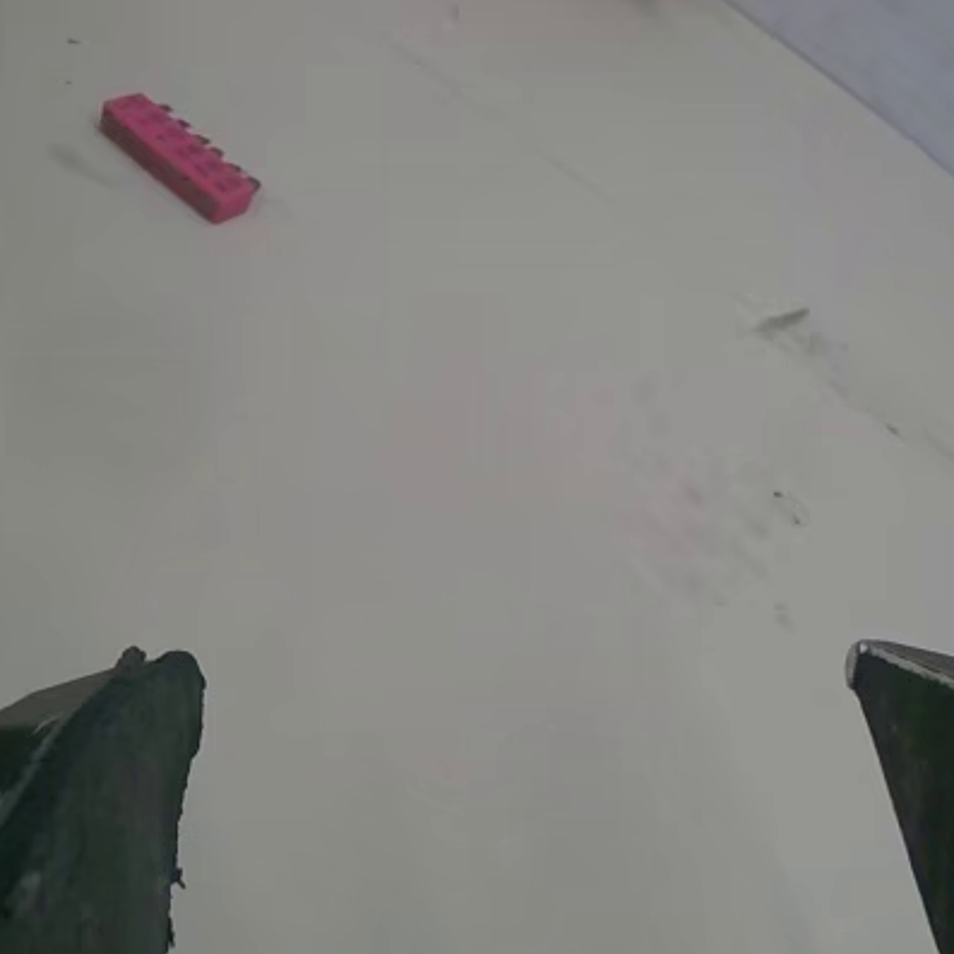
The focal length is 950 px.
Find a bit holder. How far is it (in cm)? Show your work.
Pixel: (179, 154)
Edges: (110, 100), (243, 210)
Size in the image = √((243 - 110)² + (210 - 100)²) = 173 px
Physical size ≈ 4.9 cm
Depth = focal length · physical size / size in the image = 950 · 4.9 / 173 = 26.9 cm
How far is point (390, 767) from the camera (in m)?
0.178
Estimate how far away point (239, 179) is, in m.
0.267
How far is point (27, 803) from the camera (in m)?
0.064
